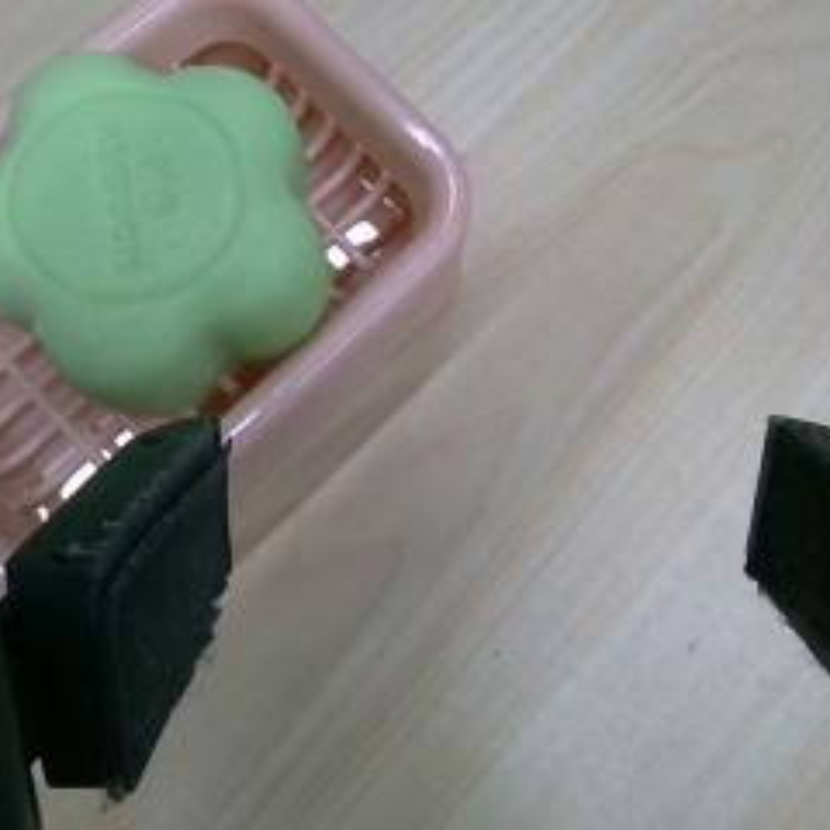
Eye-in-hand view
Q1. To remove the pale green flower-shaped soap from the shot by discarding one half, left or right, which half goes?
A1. left

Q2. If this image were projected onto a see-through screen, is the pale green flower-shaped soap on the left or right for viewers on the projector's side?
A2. left

